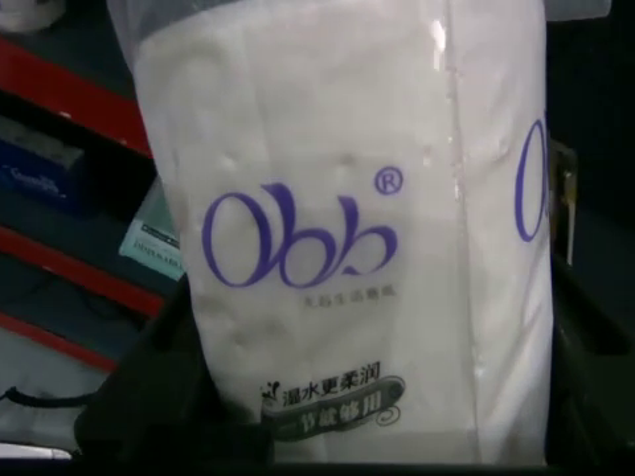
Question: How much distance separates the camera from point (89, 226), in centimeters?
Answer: Maybe 73.1 centimeters.

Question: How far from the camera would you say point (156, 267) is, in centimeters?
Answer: Somewhere near 70.9 centimeters.

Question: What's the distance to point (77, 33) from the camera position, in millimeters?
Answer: The camera is 403 millimeters from point (77, 33).

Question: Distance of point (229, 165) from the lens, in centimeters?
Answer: Maybe 6.8 centimeters.

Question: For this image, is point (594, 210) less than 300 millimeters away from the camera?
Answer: no

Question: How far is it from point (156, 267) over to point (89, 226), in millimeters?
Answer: I get 138 millimeters.

